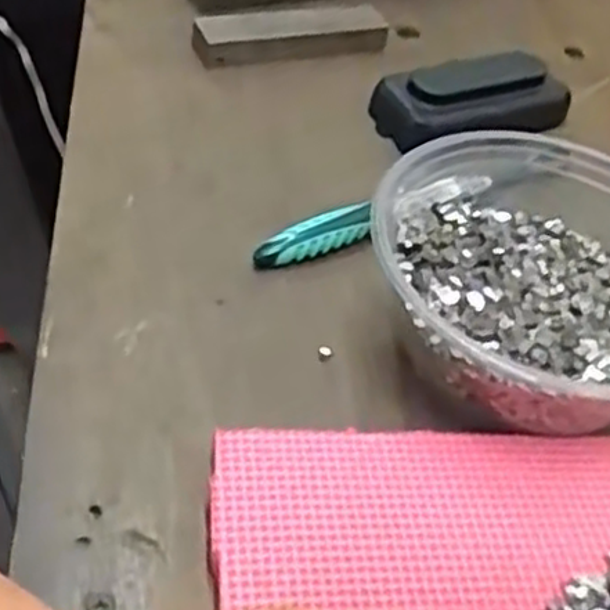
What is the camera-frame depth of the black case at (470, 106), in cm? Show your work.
Opposite edges: (370, 116), (567, 86)
Physical span parallel to the image plane ≈ 10.3 cm
Apparent span = √((567 − 370)² + (116 − 86)²) = 199 px
Focal length ≈ 930 px
Depth = focal length × physical span ÷ apparent span = 930 × 10.3 ÷ 199 = 48.1 cm
